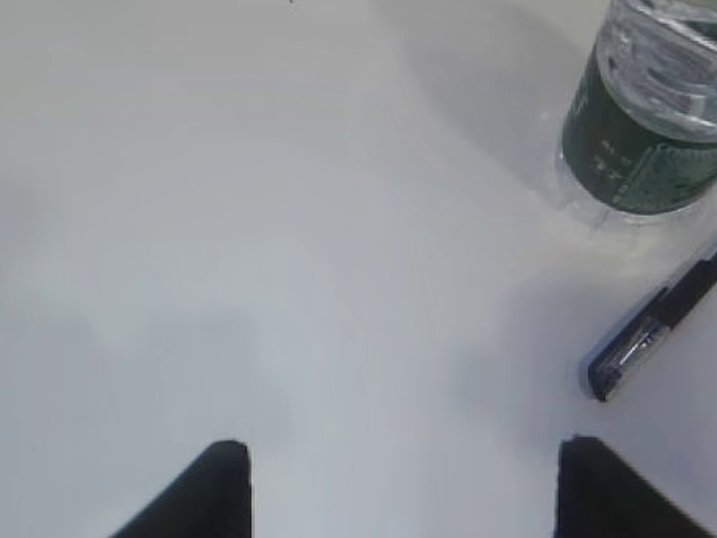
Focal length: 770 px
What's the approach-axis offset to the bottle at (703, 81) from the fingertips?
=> 0.112 m
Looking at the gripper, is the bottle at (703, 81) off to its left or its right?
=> right
